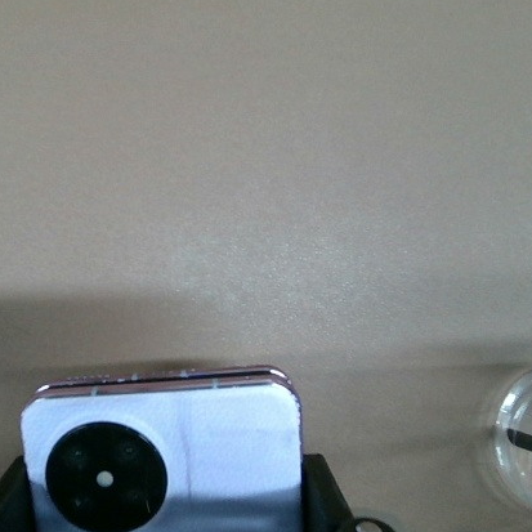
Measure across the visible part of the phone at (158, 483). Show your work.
Real span ~ 7.1 cm
Opposite edges: (32, 488), (301, 479)
Apparent span = sqrt((301 - 32)**2 + (488 - 479)**2) = 269 px
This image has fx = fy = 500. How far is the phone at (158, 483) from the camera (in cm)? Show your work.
Distance from the camera = focal length * real span / apparent span = 500 * 7.1 / 269 = 13.2 cm
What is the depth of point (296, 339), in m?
0.194
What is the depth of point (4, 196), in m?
0.185
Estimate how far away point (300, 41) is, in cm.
19.9
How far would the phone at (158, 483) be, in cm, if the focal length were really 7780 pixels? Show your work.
Distance from the camera = focal length * real span / apparent span = 7780 * 7.1 / 269 = 205.3 cm
